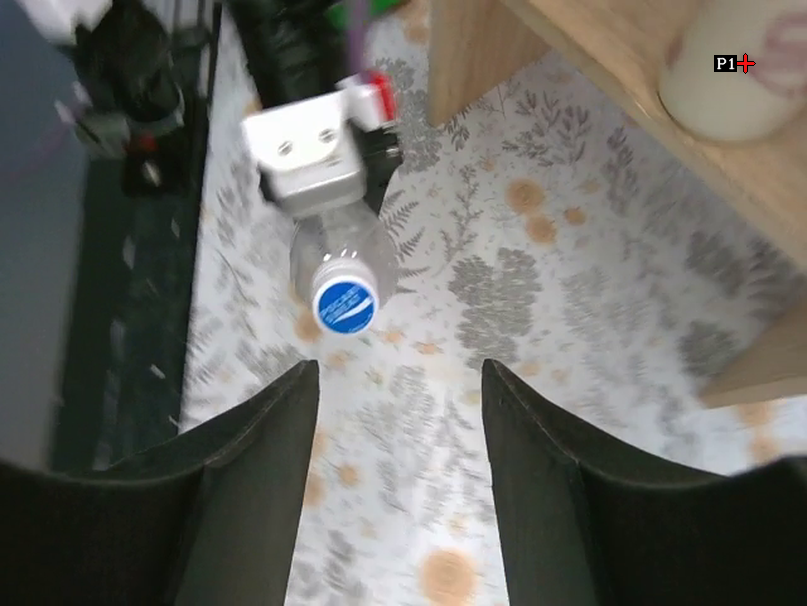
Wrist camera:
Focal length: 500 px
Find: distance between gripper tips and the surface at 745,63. Approximately 22.9 cm
